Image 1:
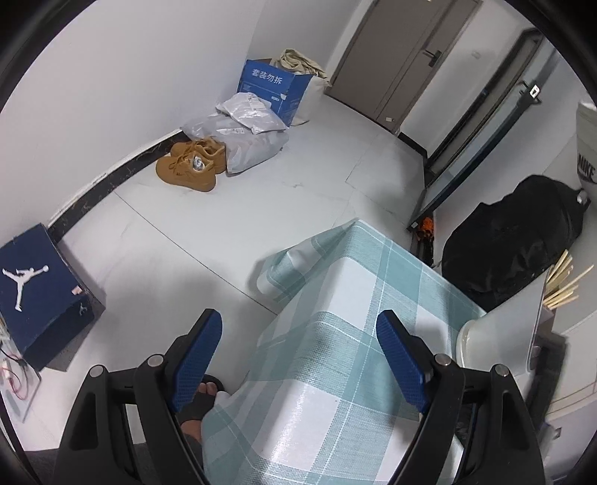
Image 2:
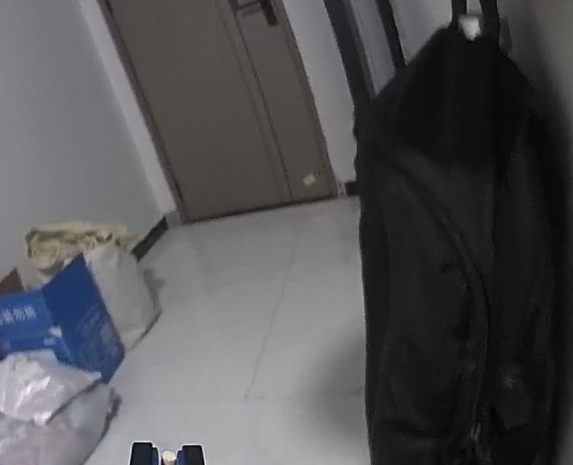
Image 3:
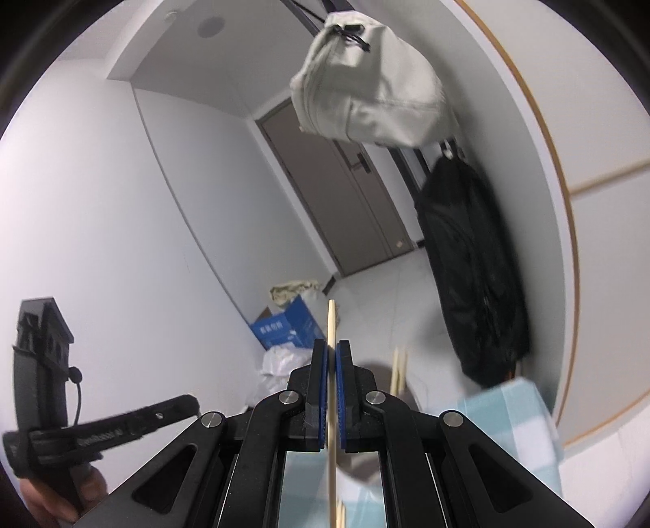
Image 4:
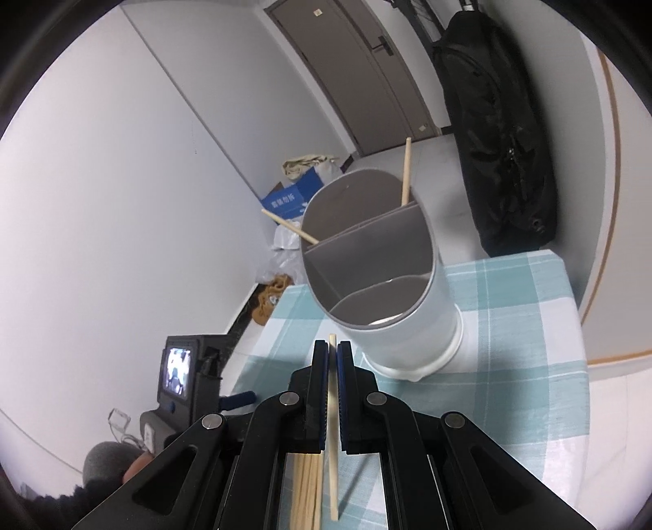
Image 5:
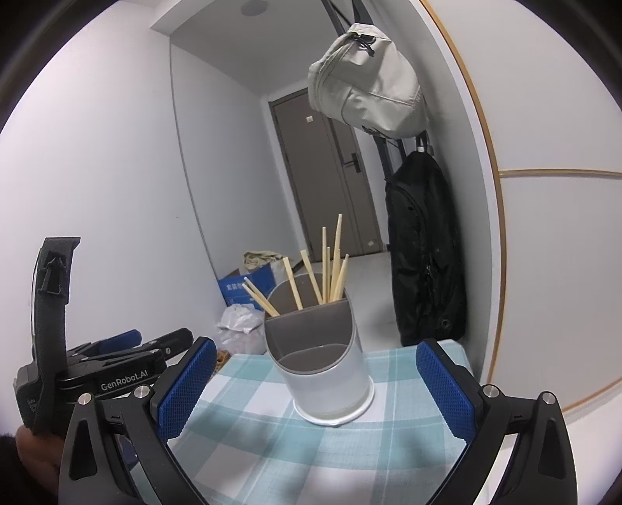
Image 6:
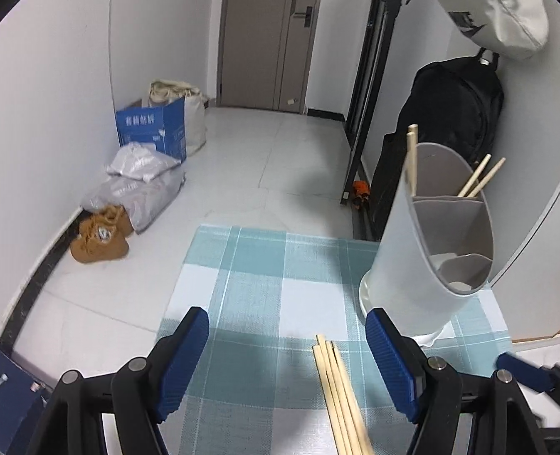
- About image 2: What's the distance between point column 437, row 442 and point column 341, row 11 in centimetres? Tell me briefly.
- I'd say 65.2cm.
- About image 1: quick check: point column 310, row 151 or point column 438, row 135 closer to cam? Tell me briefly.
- It's point column 310, row 151.
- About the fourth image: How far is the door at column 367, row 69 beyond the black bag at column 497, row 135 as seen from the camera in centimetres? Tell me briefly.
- 140.4cm farther.
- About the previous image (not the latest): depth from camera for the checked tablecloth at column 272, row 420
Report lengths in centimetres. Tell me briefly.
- 29.1cm from the camera.
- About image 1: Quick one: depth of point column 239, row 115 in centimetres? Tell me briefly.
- The depth is 86.9cm.
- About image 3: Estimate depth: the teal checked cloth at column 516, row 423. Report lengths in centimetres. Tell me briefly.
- 22.5cm or so.
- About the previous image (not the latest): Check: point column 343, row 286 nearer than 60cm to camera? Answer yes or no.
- Yes.
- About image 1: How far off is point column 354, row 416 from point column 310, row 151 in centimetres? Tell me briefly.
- Straight line: 122.7cm.
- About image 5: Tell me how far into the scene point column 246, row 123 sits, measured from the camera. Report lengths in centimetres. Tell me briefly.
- Maybe 197.1cm.
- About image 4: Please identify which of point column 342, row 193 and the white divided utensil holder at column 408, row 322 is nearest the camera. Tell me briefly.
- I'd say the white divided utensil holder at column 408, row 322.
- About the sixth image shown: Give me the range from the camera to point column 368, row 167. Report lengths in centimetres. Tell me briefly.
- 127.5cm from the camera.
